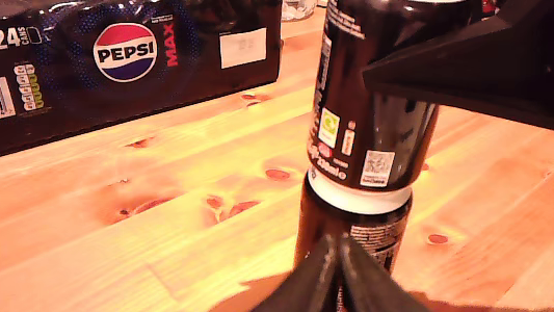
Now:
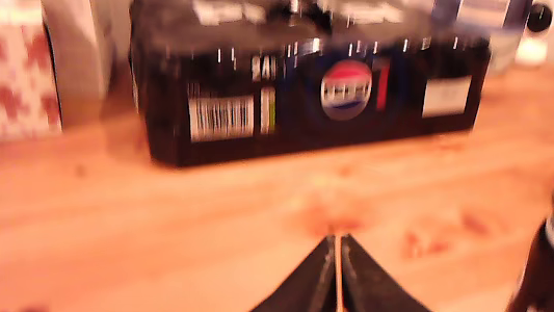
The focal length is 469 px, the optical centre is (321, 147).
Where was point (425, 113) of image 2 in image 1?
[225, 67]
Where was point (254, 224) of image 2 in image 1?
[29, 222]
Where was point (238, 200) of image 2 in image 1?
[9, 198]
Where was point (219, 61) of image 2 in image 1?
out of view
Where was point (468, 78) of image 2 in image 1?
[263, 27]
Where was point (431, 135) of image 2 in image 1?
[237, 89]
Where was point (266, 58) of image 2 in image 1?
[12, 31]
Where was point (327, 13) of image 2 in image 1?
out of view
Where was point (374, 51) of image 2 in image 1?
[150, 7]
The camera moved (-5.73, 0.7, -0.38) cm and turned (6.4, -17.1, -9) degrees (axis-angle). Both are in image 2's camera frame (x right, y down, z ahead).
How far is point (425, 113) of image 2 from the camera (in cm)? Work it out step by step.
Same point in image 1: (225, 67)
Lens distortion: small
With the camera's turn undone = (225, 67) rotated by (-6.4, 17.1, 9) degrees = (376, 118)
Disparity in x = 376 − 425 = -49 px
Pixels from centre = 376 − 321 = 55 px
Depth = (focal length × move right − pixels from centre × move ahead) / disparity = (469 × (-5.73) − 55 × (-0.38)) / (-49) = (-2687.37 − (-20.9)) / (-49) = -2666.47 / (-49) = 54.4 cm
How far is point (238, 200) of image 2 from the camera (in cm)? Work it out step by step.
Same point in image 1: (9, 198)
Lens distortion: small
With the camera's turn undone = (9, 198) rotated by (-6.4, 17.1, 9) degrees = (172, 208)
Disparity in x = 172 − 238 = -66 px
Pixels from centre = 172 − 321 = -149 px
Depth = (focal length × move right − pixels from centre × move ahead) / disparity = (469 × (-5.73) − (-149) × (-0.38)) / (-66) = (-2687.37 − 56.62) / (-66) = -2743.99 / (-66) = 41.6 cm
